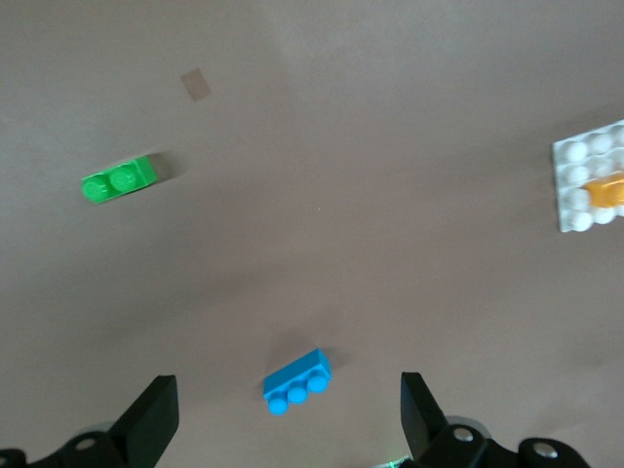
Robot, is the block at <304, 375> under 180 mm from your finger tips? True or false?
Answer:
False
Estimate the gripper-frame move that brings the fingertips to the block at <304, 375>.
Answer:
Left: 4 mm, down: 155 mm and forward: 336 mm
